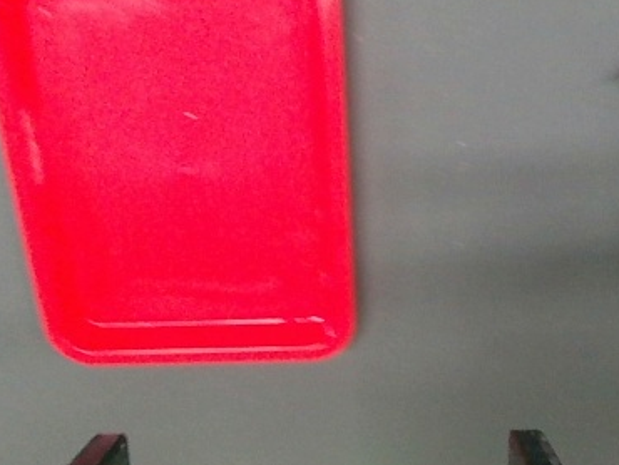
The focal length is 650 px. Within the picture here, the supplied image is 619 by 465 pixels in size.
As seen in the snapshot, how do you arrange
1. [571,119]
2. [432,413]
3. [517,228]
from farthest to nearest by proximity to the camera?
[432,413] → [517,228] → [571,119]

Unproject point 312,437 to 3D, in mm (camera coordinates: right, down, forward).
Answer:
(3, 195, 620)

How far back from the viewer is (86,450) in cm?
14.5

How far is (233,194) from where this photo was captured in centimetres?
54.4

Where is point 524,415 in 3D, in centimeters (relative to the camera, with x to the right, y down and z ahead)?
(20.2, 17.2, 59.4)

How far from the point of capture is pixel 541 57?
1.602ft

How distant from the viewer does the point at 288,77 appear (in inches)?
20.01

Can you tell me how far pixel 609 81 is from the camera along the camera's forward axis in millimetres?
490

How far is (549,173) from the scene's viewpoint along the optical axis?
1.699 feet

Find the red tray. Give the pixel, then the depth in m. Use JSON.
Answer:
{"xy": [164, 154], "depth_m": 0.538}

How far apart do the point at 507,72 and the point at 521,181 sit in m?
0.090

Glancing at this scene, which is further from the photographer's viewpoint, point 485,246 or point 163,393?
point 163,393

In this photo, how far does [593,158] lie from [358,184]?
193mm

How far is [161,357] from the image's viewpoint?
1.893ft

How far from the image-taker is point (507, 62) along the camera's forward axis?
49.1 centimetres

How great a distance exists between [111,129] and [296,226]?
16.8 centimetres

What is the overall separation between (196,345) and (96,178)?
165 mm

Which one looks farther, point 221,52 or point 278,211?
point 278,211
